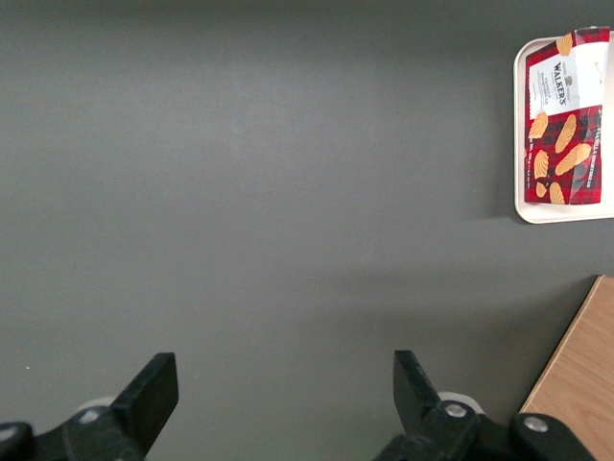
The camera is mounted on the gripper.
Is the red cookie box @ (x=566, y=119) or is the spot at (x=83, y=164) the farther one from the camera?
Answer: The spot at (x=83, y=164)
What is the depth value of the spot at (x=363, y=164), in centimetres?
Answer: 56.8 cm
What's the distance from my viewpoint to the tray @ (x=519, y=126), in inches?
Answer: 21.8 in
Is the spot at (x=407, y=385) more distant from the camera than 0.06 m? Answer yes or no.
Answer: Yes
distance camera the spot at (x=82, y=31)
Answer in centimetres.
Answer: 54.9 cm
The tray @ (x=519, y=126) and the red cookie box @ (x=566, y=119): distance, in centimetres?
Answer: 8.1 cm
